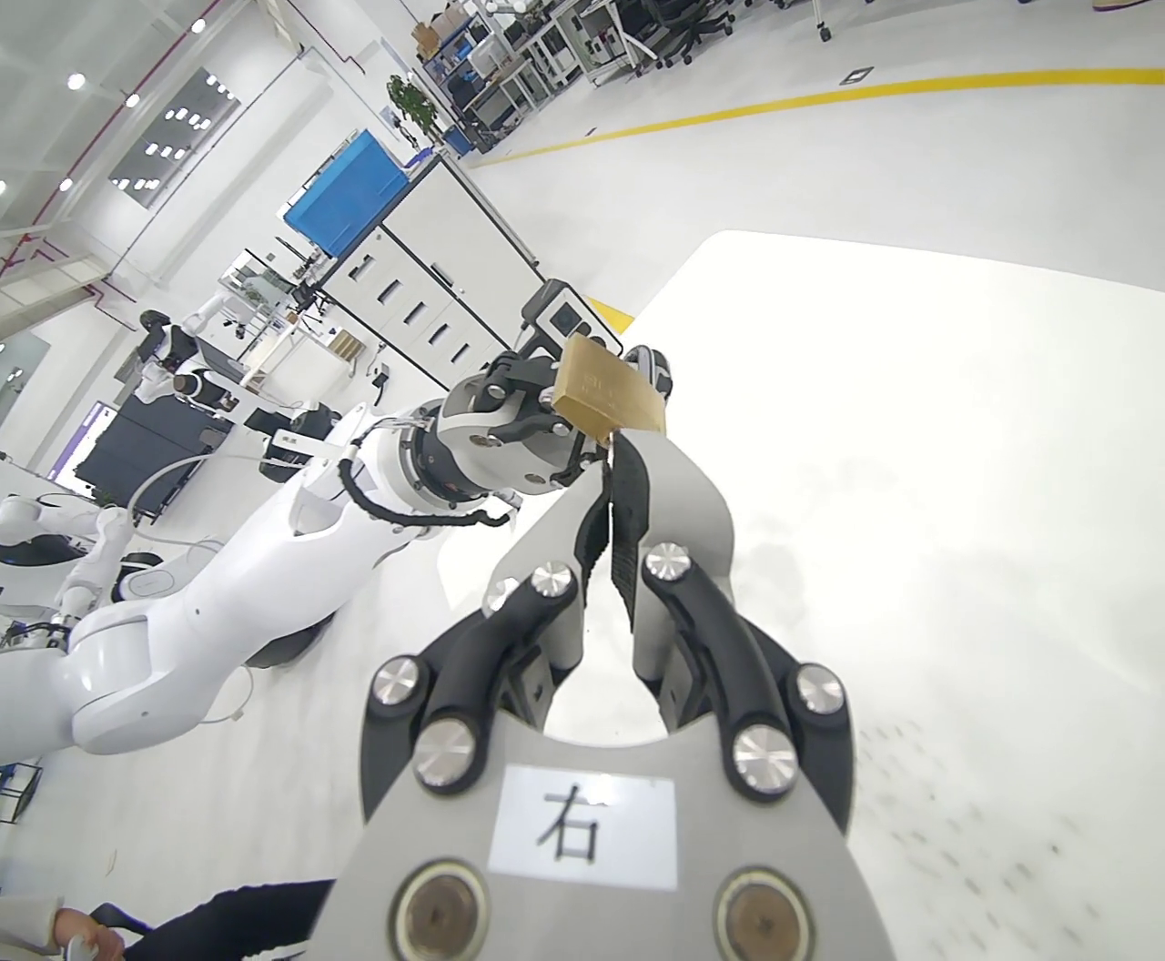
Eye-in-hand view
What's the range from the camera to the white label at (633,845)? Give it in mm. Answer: 54 millimetres
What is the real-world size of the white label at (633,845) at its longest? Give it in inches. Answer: 0.9 inches
